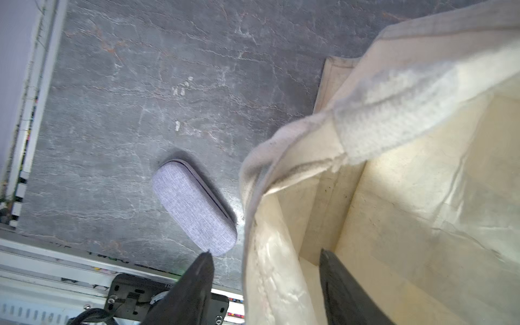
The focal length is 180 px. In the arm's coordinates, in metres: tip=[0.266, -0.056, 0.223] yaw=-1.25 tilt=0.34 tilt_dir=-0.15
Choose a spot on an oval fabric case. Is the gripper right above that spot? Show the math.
Oval fabric case: pixel (187, 198)
Going straight down, the gripper lands at: (239, 171)
Error right in the picture ≈ -0.079 m
Error up in the picture ≈ -0.028 m
Picture right, in the arm's axes = (cos(yaw), sin(yaw)) = (cos(-1.25), sin(-1.25)) = (0.315, -0.949)
Picture up, in the arm's axes = (-sin(yaw), cos(yaw)) = (0.949, 0.315)
Move = error right × picture right + error up × picture up = -0.079 × (0.315, -0.949) + (-0.028) × (0.949, 0.315) = (-0.051, 0.066) m
Target = tip + move = (0.266, -0.056) + (-0.051, 0.066) = (0.215, 0.010) m
Length of the move = √((-0.051)² + 0.066²) = 0.083 m
Lined up (within 0.02 m)? 0.083 ≥ 0.02, so no
